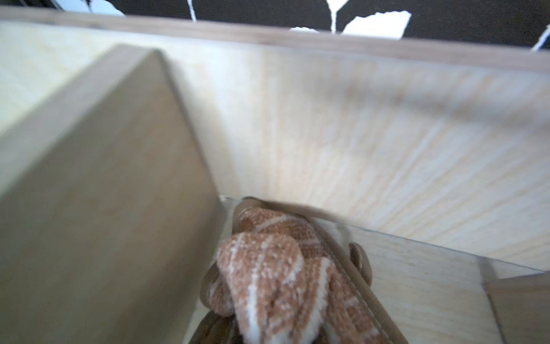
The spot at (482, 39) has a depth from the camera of 18.5 cm.
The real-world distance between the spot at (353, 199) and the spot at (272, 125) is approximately 5.2 cm.
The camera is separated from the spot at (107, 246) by 5.3 cm.
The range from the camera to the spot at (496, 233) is 8.8 cm.
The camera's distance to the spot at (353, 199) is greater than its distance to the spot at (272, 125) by 2.4 cm.
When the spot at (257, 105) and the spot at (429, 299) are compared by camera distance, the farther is the spot at (429, 299).
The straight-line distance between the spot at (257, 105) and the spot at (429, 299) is 14.5 cm.
